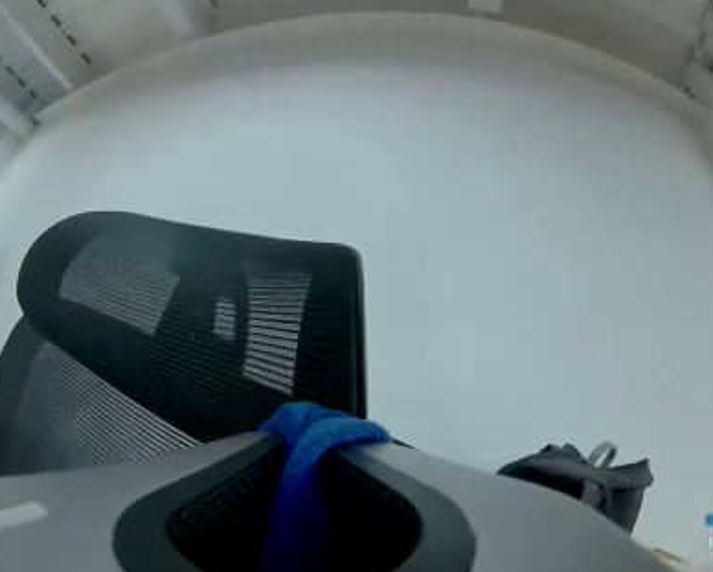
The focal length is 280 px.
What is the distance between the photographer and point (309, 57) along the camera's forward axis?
105.1 centimetres

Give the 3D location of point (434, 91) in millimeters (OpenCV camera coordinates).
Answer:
(306, -707, 913)

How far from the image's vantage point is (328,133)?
857mm

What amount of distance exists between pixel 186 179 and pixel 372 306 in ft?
2.591

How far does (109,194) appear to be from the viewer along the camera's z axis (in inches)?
34.04

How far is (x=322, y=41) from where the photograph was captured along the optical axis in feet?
3.627

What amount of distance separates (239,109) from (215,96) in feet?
0.712

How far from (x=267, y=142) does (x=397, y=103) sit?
47.3 centimetres

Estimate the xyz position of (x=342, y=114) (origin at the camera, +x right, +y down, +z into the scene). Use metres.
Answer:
(-0.031, -0.591, 0.885)

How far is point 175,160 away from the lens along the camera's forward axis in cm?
87.8

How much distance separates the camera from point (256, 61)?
1087mm

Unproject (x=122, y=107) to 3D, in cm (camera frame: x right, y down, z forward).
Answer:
(-132.2, -109.8, 112.2)

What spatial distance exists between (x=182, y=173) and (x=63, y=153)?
1293 mm

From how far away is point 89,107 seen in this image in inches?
48.47

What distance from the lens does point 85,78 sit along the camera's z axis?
1398 mm

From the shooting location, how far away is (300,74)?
3.283 ft

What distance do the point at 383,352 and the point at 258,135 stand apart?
0.839 metres

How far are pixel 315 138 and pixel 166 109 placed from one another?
879 mm
